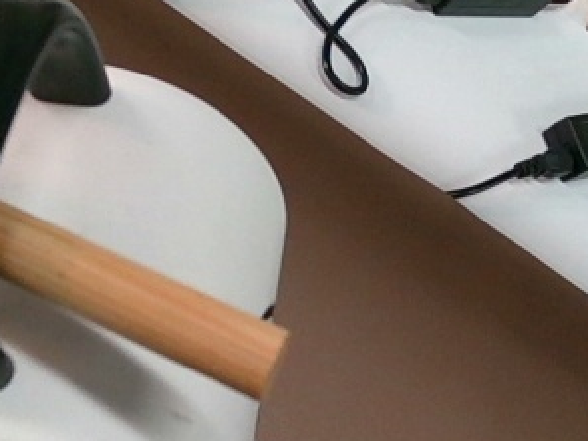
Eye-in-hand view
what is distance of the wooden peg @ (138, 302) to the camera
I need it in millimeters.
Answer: 95 millimeters.
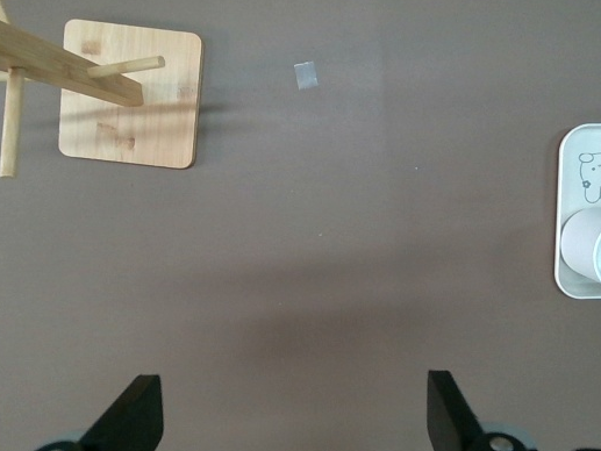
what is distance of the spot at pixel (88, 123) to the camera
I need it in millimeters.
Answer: 547 millimeters.
